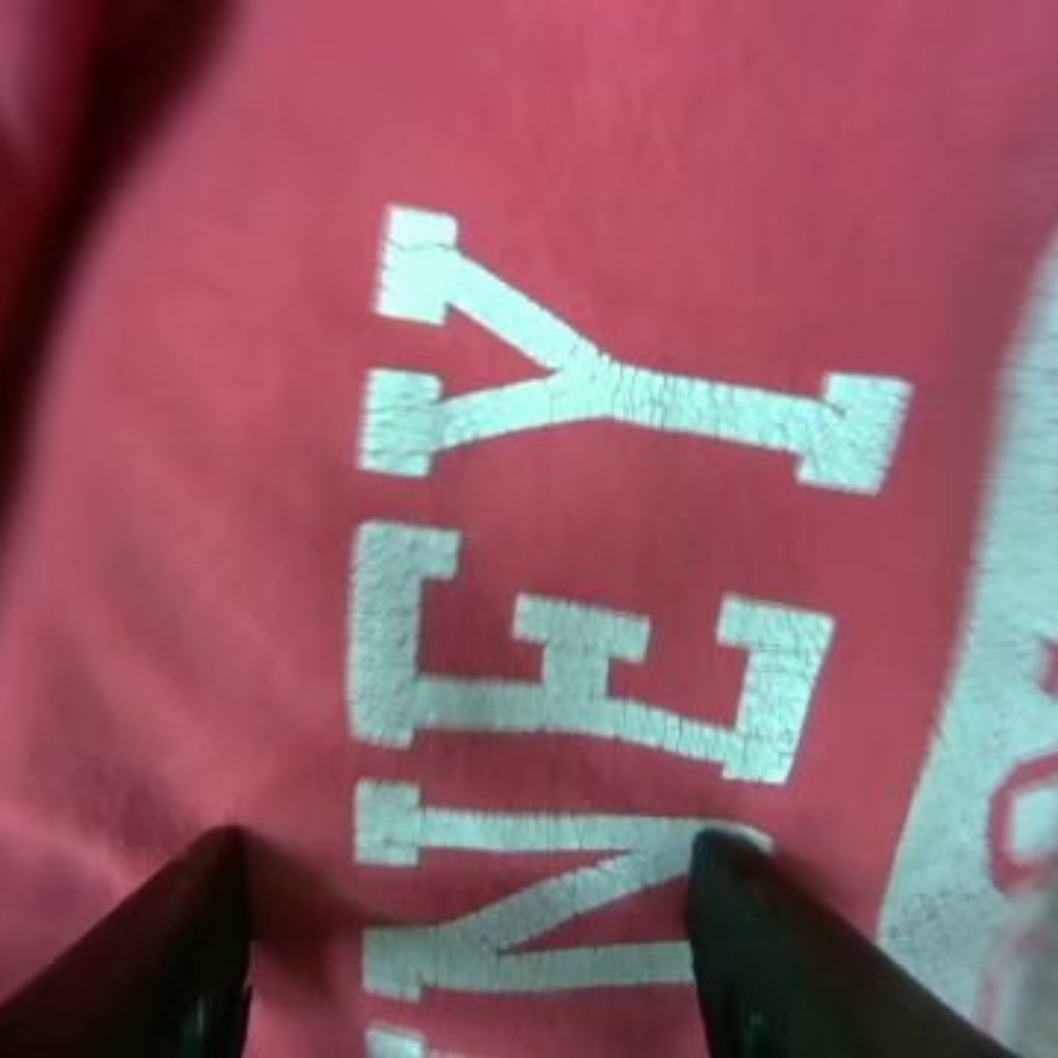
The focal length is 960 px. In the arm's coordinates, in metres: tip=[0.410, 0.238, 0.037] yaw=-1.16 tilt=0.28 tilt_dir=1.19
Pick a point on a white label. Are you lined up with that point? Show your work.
White label: at (595, 636)
Spot straight below the gripper: (488, 875)
Error right in the image ≈ 0.009 m
Error up in the image ≈ 0.024 m
Image right, in the arm's axes = (cos(yaw), sin(yaw)) = (cos(-1.16), sin(-1.16)) = (0.399, -0.917)
Image up, in the arm's axes = (-sin(yaw), cos(yaw)) = (0.917, 0.399)
Move = error right × image right + error up × image up = 0.009 × (0.399, -0.917) + 0.024 × (0.917, 0.399) = (0.026, 0.001) m
New position = tip + move = (0.410, 0.238) + (0.026, 0.001) = (0.436, 0.239) m
Length of the move = √(0.026² + 0.001²) = 0.026 m
Lined up (within 0.02 m)? 0.026 ≥ 0.02, so no
